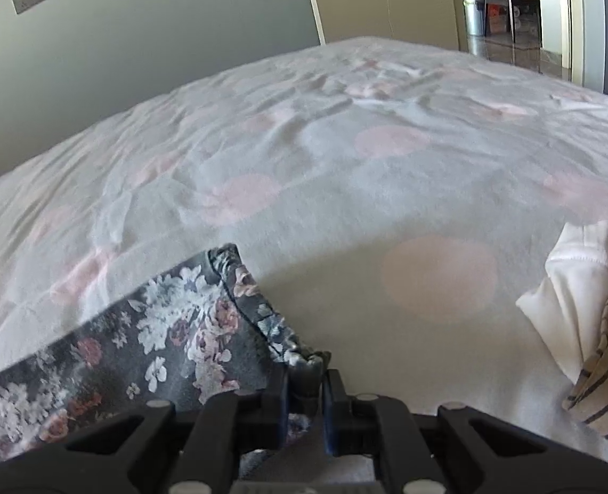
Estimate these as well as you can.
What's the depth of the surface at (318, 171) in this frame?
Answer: 13.0 inches
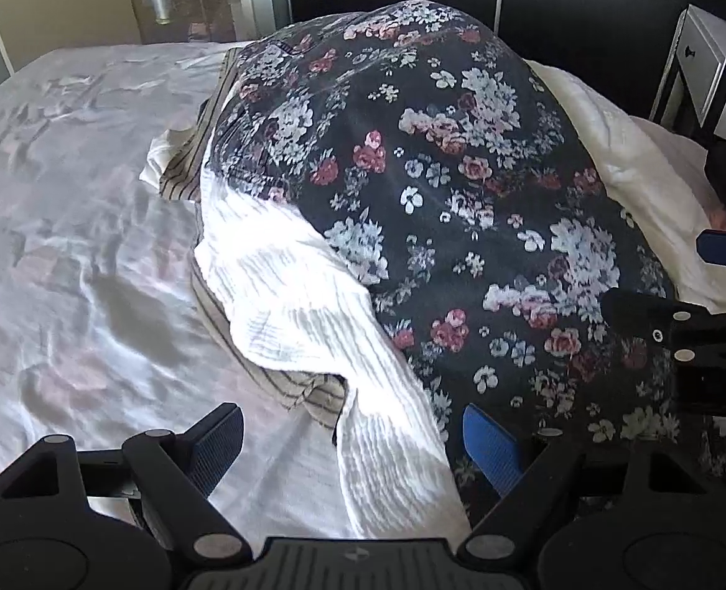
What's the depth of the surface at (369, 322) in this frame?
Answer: 13.5 inches
